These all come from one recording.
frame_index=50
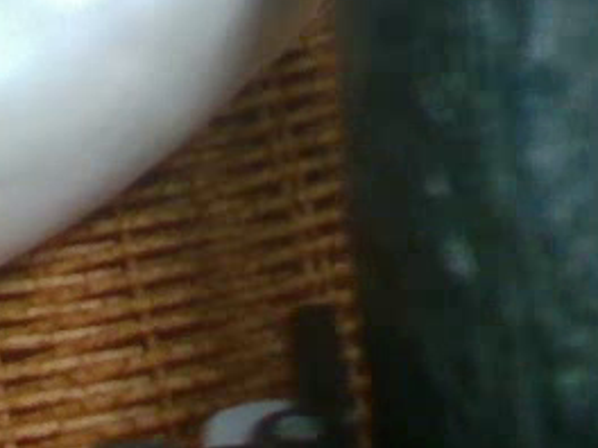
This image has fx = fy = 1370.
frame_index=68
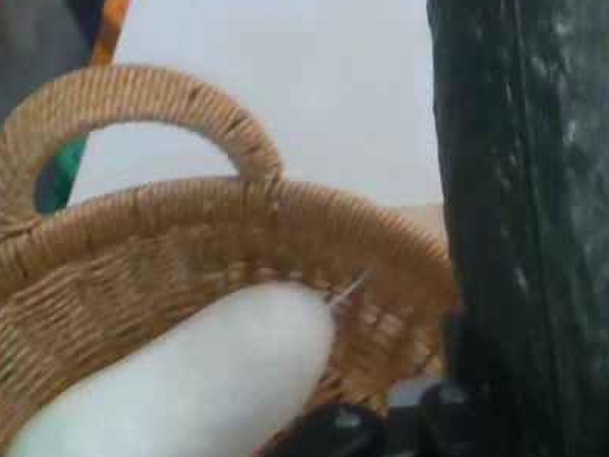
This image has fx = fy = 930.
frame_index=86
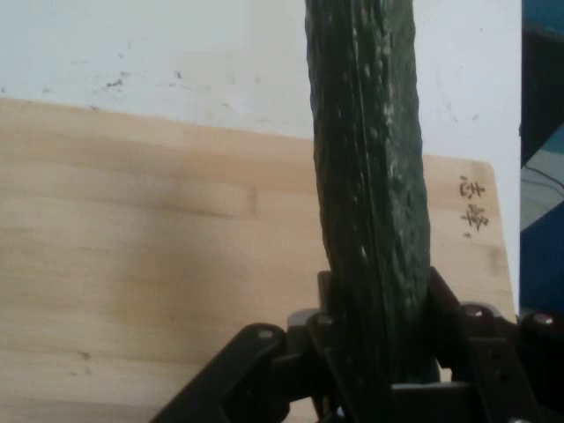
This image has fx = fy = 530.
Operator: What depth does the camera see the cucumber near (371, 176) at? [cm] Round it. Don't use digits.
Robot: fifteen centimetres
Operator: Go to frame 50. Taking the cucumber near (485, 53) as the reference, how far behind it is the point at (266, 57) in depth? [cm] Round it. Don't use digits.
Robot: eight centimetres
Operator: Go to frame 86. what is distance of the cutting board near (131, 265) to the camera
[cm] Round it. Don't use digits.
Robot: thirty-two centimetres
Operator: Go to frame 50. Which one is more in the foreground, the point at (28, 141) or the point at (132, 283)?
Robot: the point at (28, 141)
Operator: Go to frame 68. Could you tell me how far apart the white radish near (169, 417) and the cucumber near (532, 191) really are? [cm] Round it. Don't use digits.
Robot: twenty-two centimetres
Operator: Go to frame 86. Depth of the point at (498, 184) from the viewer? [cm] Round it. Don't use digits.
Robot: forty-two centimetres
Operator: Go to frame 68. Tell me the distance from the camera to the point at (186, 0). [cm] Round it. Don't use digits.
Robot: fifty-five centimetres
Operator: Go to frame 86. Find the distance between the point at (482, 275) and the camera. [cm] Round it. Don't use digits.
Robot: thirty-six centimetres
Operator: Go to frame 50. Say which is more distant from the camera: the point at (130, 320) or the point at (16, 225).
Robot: the point at (130, 320)
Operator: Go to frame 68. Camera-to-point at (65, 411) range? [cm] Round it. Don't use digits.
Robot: thirty-four centimetres
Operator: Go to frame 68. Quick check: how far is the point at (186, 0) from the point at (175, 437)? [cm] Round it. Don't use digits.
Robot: thirty centimetres
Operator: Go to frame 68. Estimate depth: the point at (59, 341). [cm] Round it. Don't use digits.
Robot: thirty-nine centimetres
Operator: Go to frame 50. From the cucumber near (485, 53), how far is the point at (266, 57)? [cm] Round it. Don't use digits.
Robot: eight centimetres
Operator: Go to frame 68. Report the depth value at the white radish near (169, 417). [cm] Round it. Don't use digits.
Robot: thirty-three centimetres
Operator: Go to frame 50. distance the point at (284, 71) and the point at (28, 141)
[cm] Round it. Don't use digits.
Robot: seven centimetres
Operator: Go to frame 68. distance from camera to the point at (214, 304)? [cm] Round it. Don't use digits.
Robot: thirty-six centimetres
